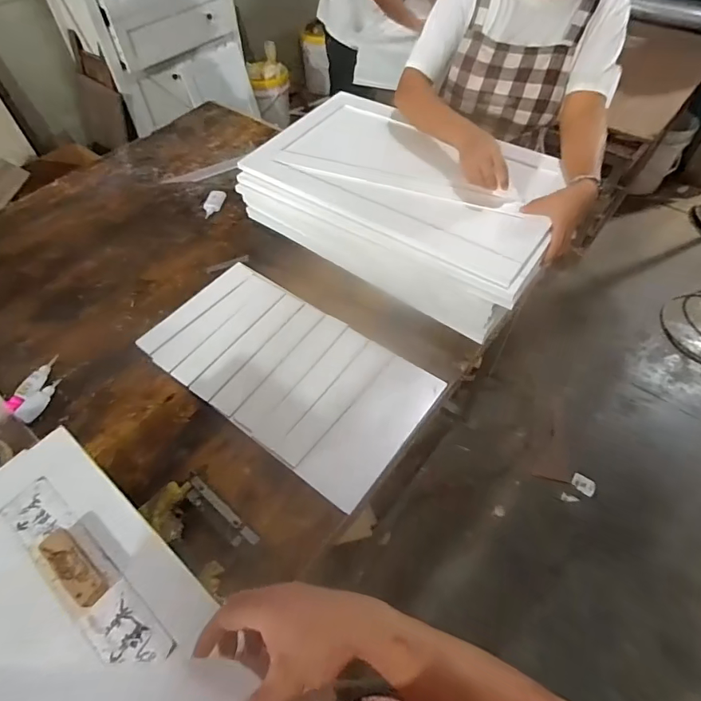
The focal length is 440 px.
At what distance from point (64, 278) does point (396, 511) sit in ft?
4.051

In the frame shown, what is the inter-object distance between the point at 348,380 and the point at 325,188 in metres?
0.405

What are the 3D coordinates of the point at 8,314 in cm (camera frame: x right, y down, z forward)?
(-74.0, -7.8, 93.8)

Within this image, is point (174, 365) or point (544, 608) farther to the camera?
point (544, 608)

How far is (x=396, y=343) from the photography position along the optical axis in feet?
3.308

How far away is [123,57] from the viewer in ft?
7.126

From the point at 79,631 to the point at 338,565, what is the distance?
1.111 m

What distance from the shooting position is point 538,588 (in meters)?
1.248

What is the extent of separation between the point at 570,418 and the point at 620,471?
0.816 feet

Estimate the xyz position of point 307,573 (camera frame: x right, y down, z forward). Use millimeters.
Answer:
(-64, 328, 655)

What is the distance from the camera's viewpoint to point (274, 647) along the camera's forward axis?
0.369 meters

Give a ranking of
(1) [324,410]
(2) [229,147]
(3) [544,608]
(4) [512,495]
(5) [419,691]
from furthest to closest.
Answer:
(4) [512,495] → (2) [229,147] → (3) [544,608] → (1) [324,410] → (5) [419,691]

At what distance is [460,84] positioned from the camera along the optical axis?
3.391 feet

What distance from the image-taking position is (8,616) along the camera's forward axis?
1.540 feet

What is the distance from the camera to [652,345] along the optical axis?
209.4 cm

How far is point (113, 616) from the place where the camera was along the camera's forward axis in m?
0.476

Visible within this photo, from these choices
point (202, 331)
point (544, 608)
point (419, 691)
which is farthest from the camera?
point (544, 608)

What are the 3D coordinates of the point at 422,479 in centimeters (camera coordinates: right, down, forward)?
(25.7, 46.4, 160.7)

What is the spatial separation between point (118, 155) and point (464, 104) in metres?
1.007

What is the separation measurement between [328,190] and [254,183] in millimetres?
185

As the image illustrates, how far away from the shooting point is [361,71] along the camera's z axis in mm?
2178

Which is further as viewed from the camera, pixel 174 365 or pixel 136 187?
pixel 136 187

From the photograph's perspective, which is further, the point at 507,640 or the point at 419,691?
the point at 507,640
